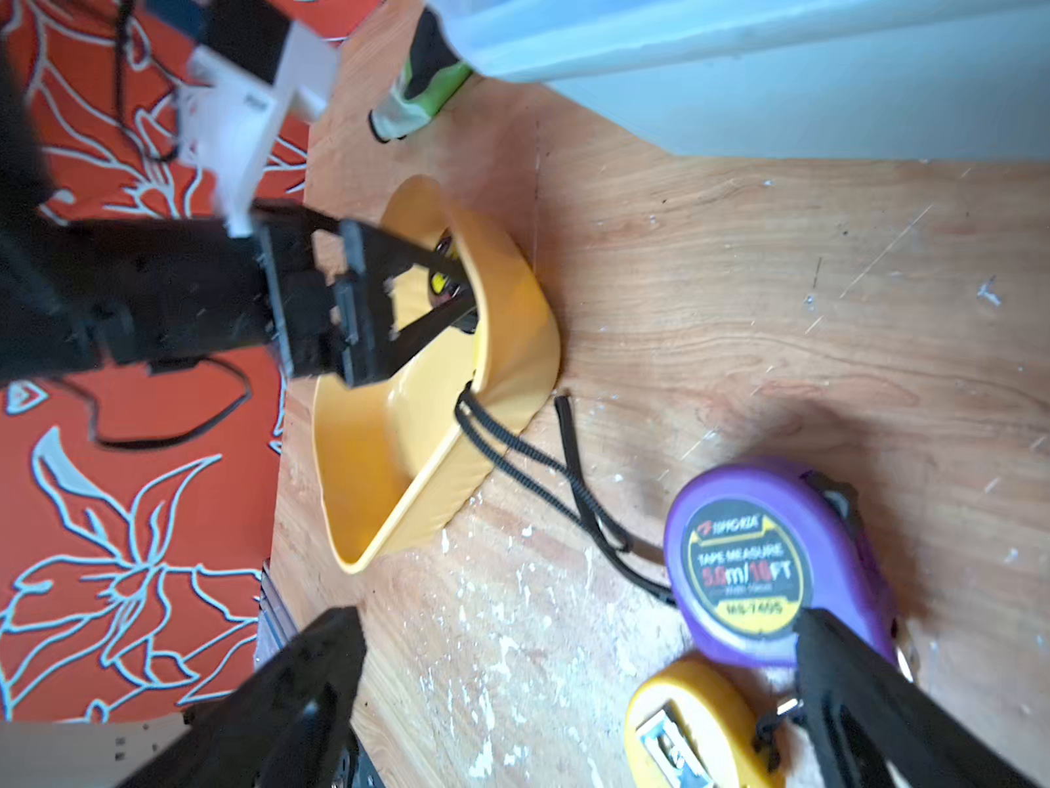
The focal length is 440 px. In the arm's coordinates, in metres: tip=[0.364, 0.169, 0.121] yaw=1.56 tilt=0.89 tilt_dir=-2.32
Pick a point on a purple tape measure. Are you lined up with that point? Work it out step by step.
Purple tape measure: pixel (766, 546)
Where the gripper would land, going straight down: (740, 558)
Error right in the picture ~ 0.009 m
Error up in the picture ~ 0.005 m
Picture right, in the arm's axes = (cos(yaw), sin(yaw)) = (cos(1.56), sin(1.56)) = (0.011, 1.000)
Picture up, in the arm's axes = (-sin(yaw), cos(yaw)) = (-1.000, 0.011)
Move = error right * picture right + error up * picture up = 0.009 * (0.011, 1.000) + 0.005 * (-1.000, 0.011) = (-0.005, 0.009) m
Goal = tip + move = (0.364, 0.169) + (-0.005, 0.009) = (0.359, 0.178) m
Length of the move = sqrt((-0.005)**2 + 0.009**2) = 0.010 m
Lined up (within 0.02 m)? 0.010 < 0.02, so yes
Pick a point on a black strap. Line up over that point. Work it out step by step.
Black strap: pixel (613, 540)
Where the gripper would land, going straight down: (740, 558)
Error right in the picture ~ -0.085 m
Error up in the picture ~ -0.014 m, after correcting for the viewing angle (in raw pixels, the point is above the landing spot)
Picture right, in the arm's axes = (cos(yaw), sin(yaw)) = (cos(1.56), sin(1.56)) = (0.011, 1.000)
Picture up, in the arm's axes = (-sin(yaw), cos(yaw)) = (-1.000, 0.011)
Move = error right * picture right + error up * picture up = -0.085 * (0.011, 1.000) + (-0.014) * (-1.000, 0.011) = (0.013, -0.085) m
Goal = tip + move = (0.364, 0.169) + (0.013, -0.085) = (0.377, 0.084) m
Length of the move = sqrt(0.013**2 + (-0.085)**2) = 0.086 m
Lined up before moving (within 0.02 m)? 0.086 >= 0.02, so no
